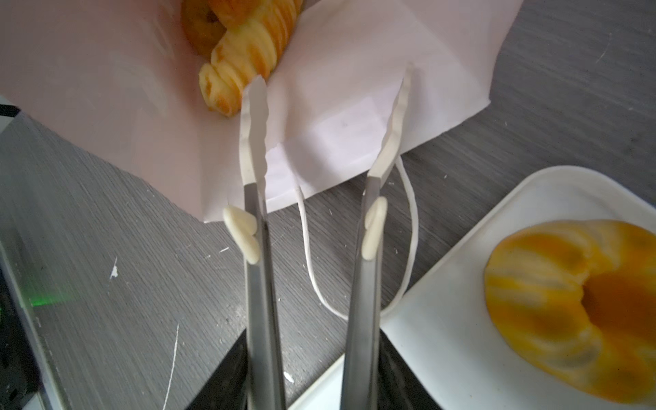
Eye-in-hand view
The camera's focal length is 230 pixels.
sideways move needed to align with the white tray @ 440,330? (Unit: inches) Round it. Right 4 inches.
How far apart are the fingertips and the long croissant @ 247,53? (Unit: inches) Round it. About 8 inches.
How far must you still advance to be level with the white tray @ 440,330? (Unit: inches) Round it. About 2 inches.
